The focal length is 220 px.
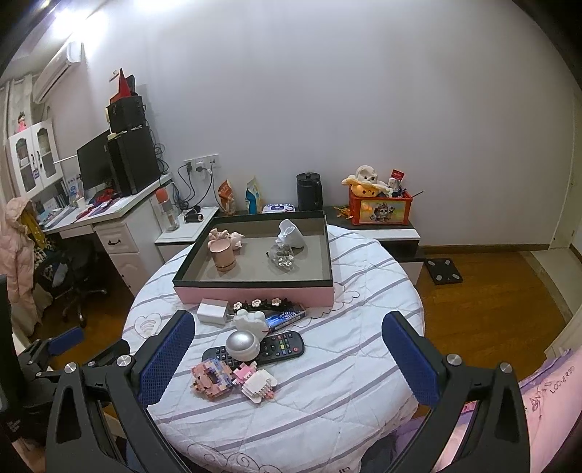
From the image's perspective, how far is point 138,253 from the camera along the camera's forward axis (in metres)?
1.026

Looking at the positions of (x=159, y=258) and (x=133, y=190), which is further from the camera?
(x=159, y=258)

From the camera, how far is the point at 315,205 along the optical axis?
1.203 meters

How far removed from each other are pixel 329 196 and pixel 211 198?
759mm

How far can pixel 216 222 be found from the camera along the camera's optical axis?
0.548 m

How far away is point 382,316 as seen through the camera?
32.6cm

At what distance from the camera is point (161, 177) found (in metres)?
1.230

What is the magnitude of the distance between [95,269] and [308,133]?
2254 mm

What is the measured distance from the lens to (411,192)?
1235 millimetres

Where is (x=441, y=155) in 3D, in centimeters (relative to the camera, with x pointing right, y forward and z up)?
(96.1, 106.2, 58.1)

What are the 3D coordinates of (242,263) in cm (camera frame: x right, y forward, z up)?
(-9.4, 47.0, -3.1)

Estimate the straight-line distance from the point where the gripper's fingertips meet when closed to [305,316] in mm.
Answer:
233

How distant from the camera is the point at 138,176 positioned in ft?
3.373

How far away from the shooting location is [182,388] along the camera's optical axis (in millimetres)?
250

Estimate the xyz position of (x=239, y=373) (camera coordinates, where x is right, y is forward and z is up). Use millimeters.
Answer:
(-60, 250, -158)

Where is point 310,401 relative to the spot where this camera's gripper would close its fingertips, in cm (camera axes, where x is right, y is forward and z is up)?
(2.8, 10.2, -15.3)

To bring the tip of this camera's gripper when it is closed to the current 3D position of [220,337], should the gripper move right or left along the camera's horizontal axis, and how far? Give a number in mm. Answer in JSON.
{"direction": "left", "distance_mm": 106}

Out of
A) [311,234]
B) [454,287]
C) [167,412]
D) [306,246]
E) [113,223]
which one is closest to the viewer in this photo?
[167,412]

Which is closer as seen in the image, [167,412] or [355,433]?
[355,433]

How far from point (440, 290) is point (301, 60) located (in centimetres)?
158.8

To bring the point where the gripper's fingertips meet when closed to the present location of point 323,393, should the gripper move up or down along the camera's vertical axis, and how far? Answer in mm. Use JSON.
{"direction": "down", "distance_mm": 145}

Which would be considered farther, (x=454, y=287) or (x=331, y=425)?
(x=454, y=287)

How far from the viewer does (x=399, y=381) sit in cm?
23.2

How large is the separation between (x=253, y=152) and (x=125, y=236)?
2.809ft

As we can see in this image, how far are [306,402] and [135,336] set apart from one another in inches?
12.49

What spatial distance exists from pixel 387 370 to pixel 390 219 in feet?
3.295

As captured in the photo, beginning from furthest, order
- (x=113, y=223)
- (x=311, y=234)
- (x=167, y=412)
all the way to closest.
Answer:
(x=113, y=223) → (x=311, y=234) → (x=167, y=412)
